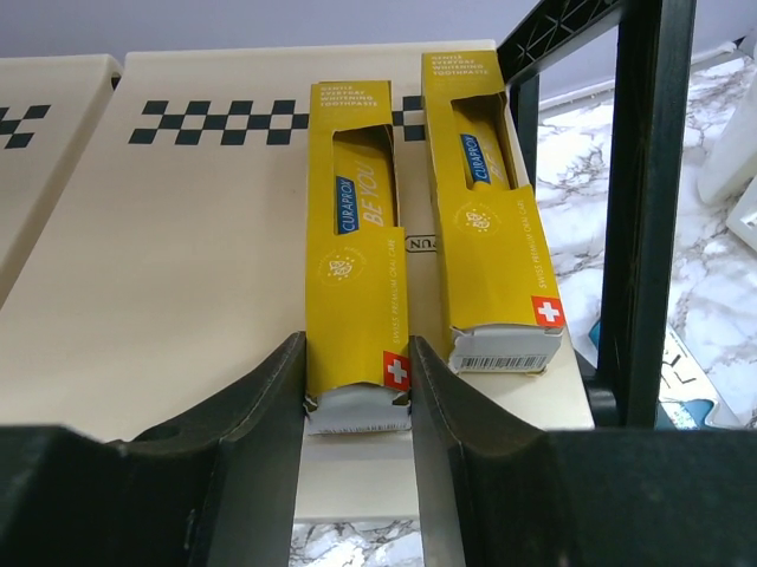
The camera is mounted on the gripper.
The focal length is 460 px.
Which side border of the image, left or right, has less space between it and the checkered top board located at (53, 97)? left
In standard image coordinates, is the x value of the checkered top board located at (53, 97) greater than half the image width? no
